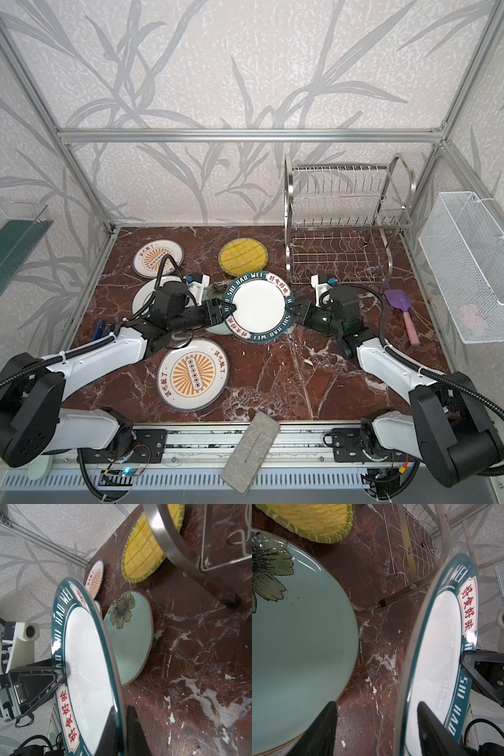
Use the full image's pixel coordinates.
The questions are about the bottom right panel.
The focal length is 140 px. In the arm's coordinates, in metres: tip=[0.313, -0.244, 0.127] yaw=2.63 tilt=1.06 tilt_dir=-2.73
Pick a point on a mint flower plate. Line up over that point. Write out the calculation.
Mint flower plate: pixel (254, 635)
Going straight down, the gripper lands at: (311, 697)
Error right in the image: about -0.060 m
Error up in the image: about 0.058 m
Image right, in the arm's axes = (cos(yaw), sin(yaw)) = (cos(2.63), sin(2.63)) = (-0.872, 0.490)
Image up, in the arm's axes = (-sin(yaw), cos(yaw)) = (-0.490, -0.872)
Move = error right * image right + error up * image up = -0.060 * (-0.872, 0.490) + 0.058 * (-0.490, -0.872) = (0.024, -0.080) m
New position = tip + move = (0.313, -0.244) + (0.024, -0.080) = (0.337, -0.324) m
Length of the move = sqrt(0.024^2 + (-0.080)^2) = 0.084 m
Lined up to begin with (within 0.02 m)? 0.084 >= 0.02, so no
